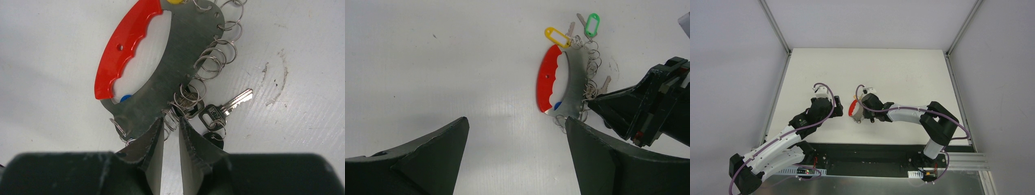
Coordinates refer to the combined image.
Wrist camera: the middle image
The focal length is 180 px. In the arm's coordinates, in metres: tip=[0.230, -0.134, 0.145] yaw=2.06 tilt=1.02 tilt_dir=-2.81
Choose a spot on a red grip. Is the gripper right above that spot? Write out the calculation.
Red grip: at (546, 81)
Spot straight below the gripper: (498, 120)
Offset right in the image ≈ 0.077 m
Offset up in the image ≈ 0.064 m
Image right, in the arm's axes = (cos(yaw), sin(yaw)) = (cos(2.06), sin(2.06)) = (-0.470, 0.883)
Image up, in the arm's axes = (-sin(yaw), cos(yaw)) = (-0.883, -0.470)
Move = offset right * image right + offset up * image up = 0.077 * (-0.470, 0.883) + 0.064 * (-0.883, -0.470) = (-0.093, 0.038) m
New position = tip + move = (0.230, -0.134) + (-0.093, 0.038) = (0.137, -0.096) m
Length of the move = sqrt((-0.093)^2 + 0.038^2) = 0.100 m
Lined up (within 0.02 m)? 0.100 >= 0.02, so no
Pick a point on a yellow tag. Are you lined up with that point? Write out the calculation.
Yellow tag: at (557, 36)
Spot straight below the gripper: (498, 120)
Offset right in the image ≈ 0.099 m
Offset up in the image ≈ 0.145 m
Image right, in the arm's axes = (cos(yaw), sin(yaw)) = (cos(2.06), sin(2.06)) = (-0.470, 0.883)
Image up, in the arm's axes = (-sin(yaw), cos(yaw)) = (-0.883, -0.470)
Move = offset right * image right + offset up * image up = 0.099 * (-0.470, 0.883) + 0.145 * (-0.883, -0.470) = (-0.175, 0.019) m
New position = tip + move = (0.230, -0.134) + (-0.175, 0.019) = (0.055, -0.115) m
Length of the move = sqrt((-0.175)^2 + 0.019^2) = 0.176 m
Lined up (within 0.02 m)? 0.176 >= 0.02, so no
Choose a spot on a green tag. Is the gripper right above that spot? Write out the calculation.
Green tag: at (592, 24)
Spot straight below the gripper: (498, 120)
Offset right in the image ≈ 0.168 m
Offset up in the image ≈ 0.177 m
Image right, in the arm's axes = (cos(yaw), sin(yaw)) = (cos(2.06), sin(2.06)) = (-0.470, 0.883)
Image up, in the arm's axes = (-sin(yaw), cos(yaw)) = (-0.883, -0.470)
Move = offset right * image right + offset up * image up = 0.168 * (-0.470, 0.883) + 0.177 * (-0.883, -0.470) = (-0.235, 0.065) m
New position = tip + move = (0.230, -0.134) + (-0.235, 0.065) = (-0.005, -0.069) m
Length of the move = sqrt((-0.235)^2 + 0.065^2) = 0.244 m
Lined up (within 0.02 m)? 0.244 >= 0.02, so no
